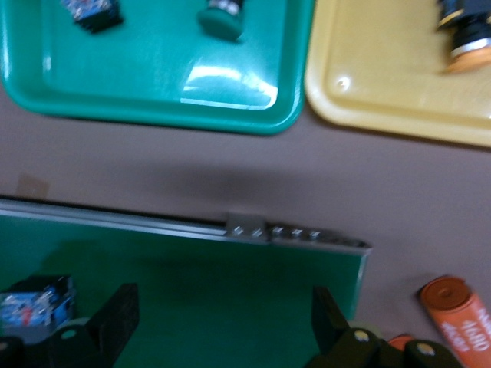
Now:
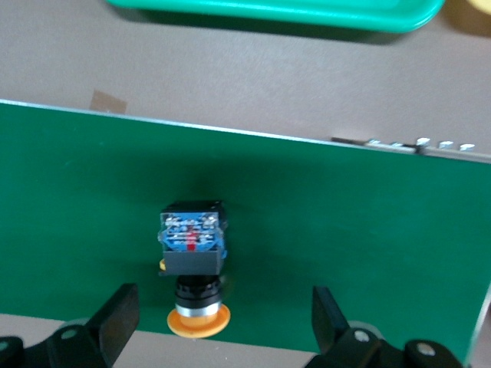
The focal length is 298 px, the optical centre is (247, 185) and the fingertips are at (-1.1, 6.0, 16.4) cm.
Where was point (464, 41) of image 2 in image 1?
[328, 134]
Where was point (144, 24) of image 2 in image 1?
[61, 121]
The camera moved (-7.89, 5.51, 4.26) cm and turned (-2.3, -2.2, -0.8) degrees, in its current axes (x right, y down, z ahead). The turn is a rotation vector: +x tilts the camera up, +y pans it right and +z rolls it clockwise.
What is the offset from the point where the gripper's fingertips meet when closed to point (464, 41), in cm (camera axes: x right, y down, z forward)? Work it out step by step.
Match in image 1: (328, 134)
Lens distortion: small
Corrected for the turn = (328, 134) rotated by (2.3, 2.2, 0.8) degrees = (342, 122)
Parallax in x = 342 - 464 = -122 px
Pixels from centre = 342 - 247 = 95 px
Depth = (focal length * move right - pixels from centre * move ahead) / parallax = (298 * (-7.89) - 95 * 4.26) / (-122) = (-2351.22 - 404.7) / (-122) = -2755.92 / (-122) = 22.6 cm
Right of the camera: about 16.7 cm
Down from the camera: about -11.0 cm
From the fingertips = (right, down, depth) - fingertips = (16.7, -11.0, 22.6) - (-1.1, 6.0, 16.4) = (17.8, -17.0, 6.2) cm
Between the fingers? no
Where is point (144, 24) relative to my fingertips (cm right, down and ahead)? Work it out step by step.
Match in image 1: (61, 121)
Lens distortion: small
Corrected for the turn = (61, 121) rotated by (2.3, 2.2, 0.8) degrees = (76, 107)
Parallax in y = 107 - 24 = 83 px
Pixels from centre = 107 - 185 = -78 px
Depth = (focal length * move down - pixels from centre * move ahead) / parallax = (298 * 5.51 - (-78) * 4.26) / 83 = (1641.98 - (-332.28)) / 83 = 1974.26 / 83 = 23.8 cm
Right of the camera: about -8.3 cm
Down from the camera: about -13.1 cm
From the fingertips = (right, down, depth) - fingertips = (-8.3, -13.1, 23.8) - (-1.1, 6.0, 16.4) = (-7.2, -19.1, 7.4) cm
Between the fingers? no
